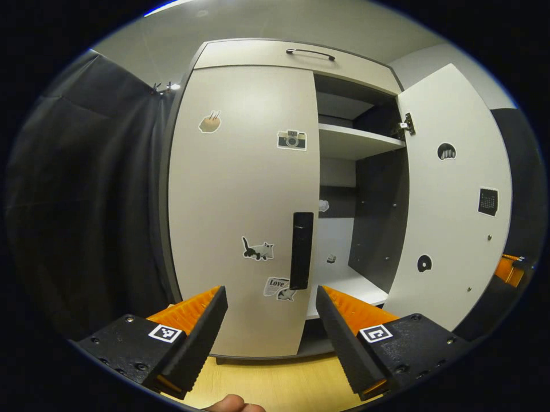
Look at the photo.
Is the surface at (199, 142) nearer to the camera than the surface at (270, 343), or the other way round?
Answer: The surface at (199, 142)
